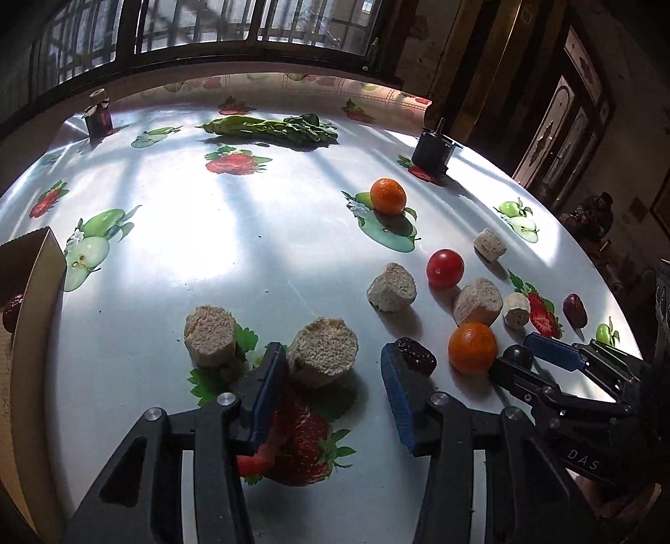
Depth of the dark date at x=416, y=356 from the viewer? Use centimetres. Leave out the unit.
12.4
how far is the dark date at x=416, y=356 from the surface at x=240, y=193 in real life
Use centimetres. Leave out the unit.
18.9
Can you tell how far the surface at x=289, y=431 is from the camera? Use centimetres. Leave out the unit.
10.2
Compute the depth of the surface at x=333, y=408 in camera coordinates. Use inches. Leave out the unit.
4.5
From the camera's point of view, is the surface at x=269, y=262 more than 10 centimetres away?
Yep
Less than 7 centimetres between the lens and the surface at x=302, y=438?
Nope
